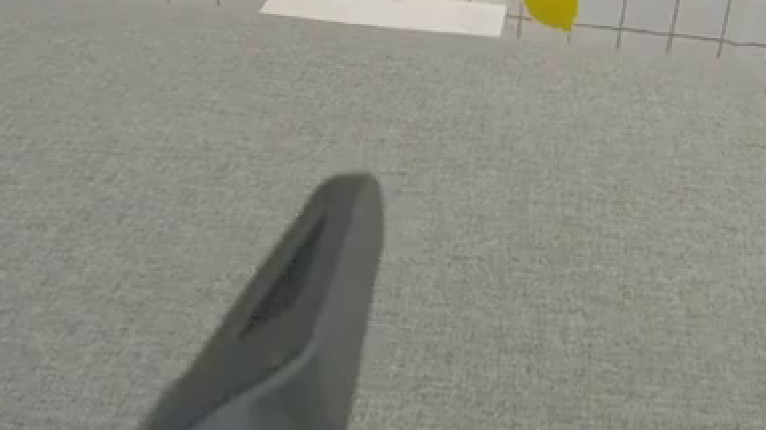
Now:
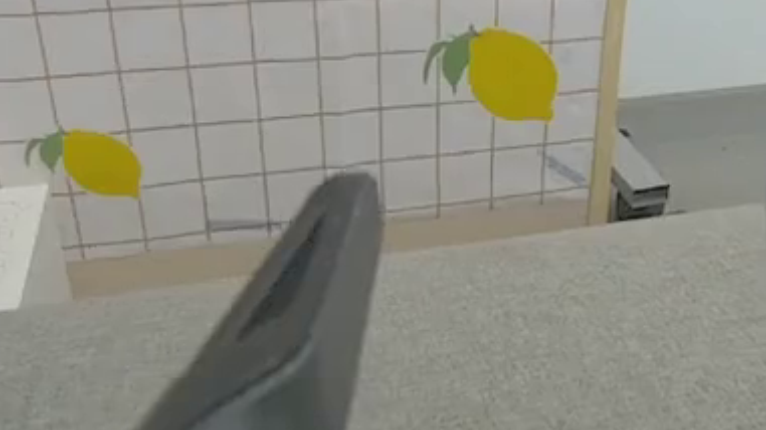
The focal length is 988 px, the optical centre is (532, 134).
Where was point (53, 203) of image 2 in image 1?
[506, 23]
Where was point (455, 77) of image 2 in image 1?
out of view
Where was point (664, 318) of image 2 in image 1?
out of view
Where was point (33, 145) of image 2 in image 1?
out of view
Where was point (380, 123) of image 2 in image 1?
out of view
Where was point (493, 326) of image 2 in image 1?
out of view
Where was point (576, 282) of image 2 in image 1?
out of view
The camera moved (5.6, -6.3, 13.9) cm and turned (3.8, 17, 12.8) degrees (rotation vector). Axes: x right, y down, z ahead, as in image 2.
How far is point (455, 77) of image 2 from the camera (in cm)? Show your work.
In image 1: out of view, so can't triangulate
Estimated depth: about 84.9 cm
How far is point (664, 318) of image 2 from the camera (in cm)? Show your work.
In image 1: out of view, so can't triangulate
Estimated depth: about 31.0 cm
